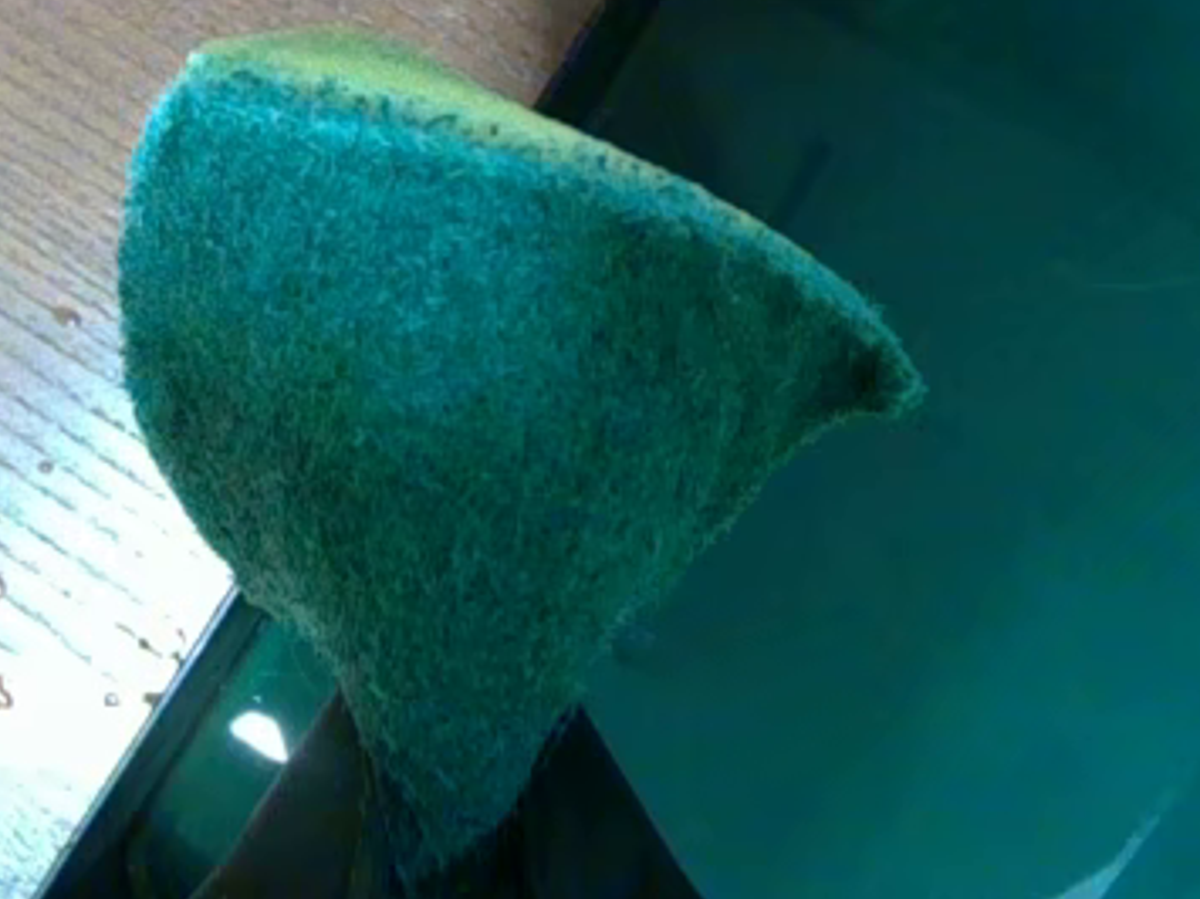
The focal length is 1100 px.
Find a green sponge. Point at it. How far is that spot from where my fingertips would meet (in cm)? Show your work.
Where the fingertips would meet: at (439, 728), depth ≈ 9.5 cm
Green sponge: at (478, 407), depth ≈ 7.4 cm
Ahead = object depth − fingertip depth = 7.4 − 9.5 = -2.1 cm
Right of the fingertips ≈ 0.3 cm
Down from the fingertips ≈ -2.9 cm
Total distance = √(ahead² + right² + down²) = √((-2.1)² + 0.3² + (-2.9)²) = 3.6 cm
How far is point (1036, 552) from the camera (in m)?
0.192
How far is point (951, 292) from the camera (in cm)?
18.7
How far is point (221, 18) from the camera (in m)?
0.188
